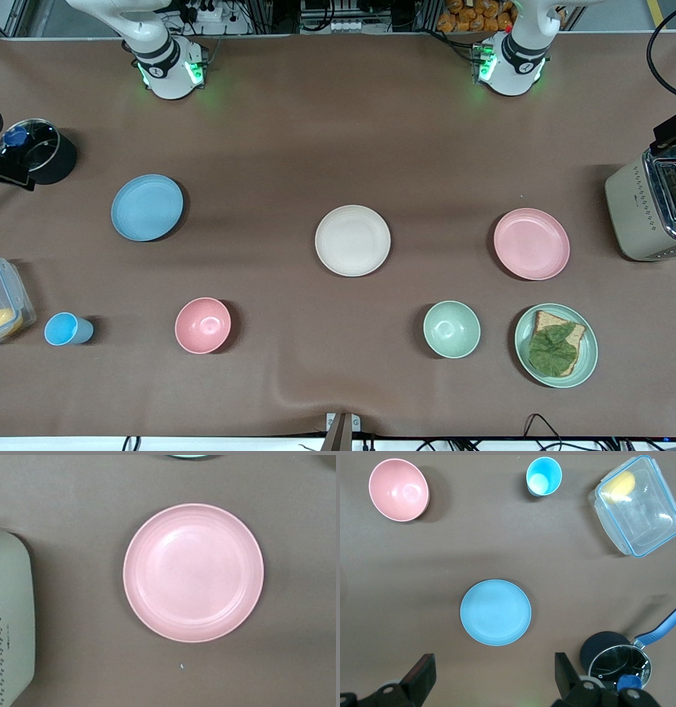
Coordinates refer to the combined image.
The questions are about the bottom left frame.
Can I get the width of the pink plate at (192, 573)? Use cm.

20.3 centimeters

